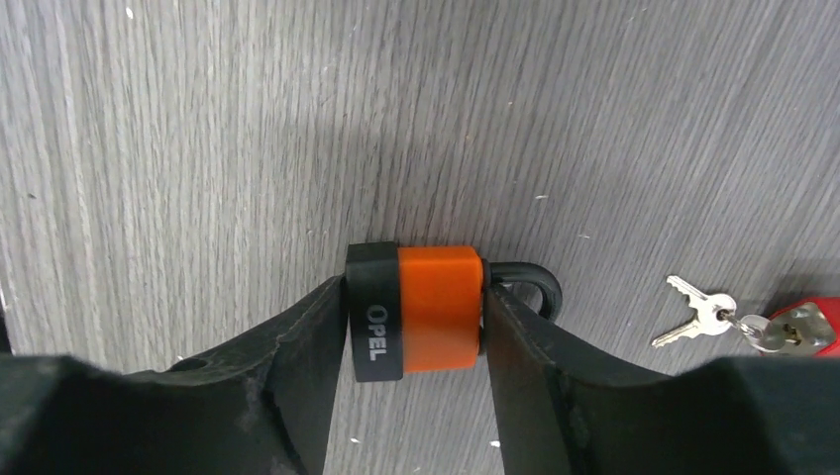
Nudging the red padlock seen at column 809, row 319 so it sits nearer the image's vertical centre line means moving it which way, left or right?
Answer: left
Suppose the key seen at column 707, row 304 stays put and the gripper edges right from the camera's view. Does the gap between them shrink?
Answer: yes
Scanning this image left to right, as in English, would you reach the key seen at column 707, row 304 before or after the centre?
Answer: after
